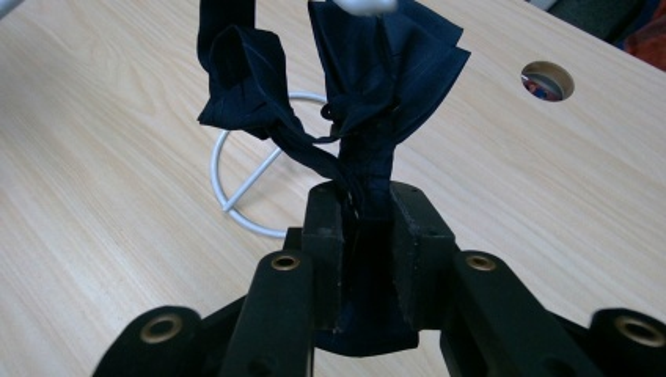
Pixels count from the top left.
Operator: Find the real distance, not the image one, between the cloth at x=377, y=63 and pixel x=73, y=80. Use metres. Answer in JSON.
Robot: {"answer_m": 0.368}
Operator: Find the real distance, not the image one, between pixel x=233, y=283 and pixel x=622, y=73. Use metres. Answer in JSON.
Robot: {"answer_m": 0.408}
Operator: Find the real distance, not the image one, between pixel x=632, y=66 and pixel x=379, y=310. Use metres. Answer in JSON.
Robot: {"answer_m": 0.402}
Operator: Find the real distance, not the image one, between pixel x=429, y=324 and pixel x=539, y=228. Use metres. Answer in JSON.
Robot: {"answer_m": 0.237}
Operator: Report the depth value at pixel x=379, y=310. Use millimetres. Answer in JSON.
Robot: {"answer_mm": 89}
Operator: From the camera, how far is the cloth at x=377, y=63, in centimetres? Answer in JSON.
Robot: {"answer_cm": 9.2}
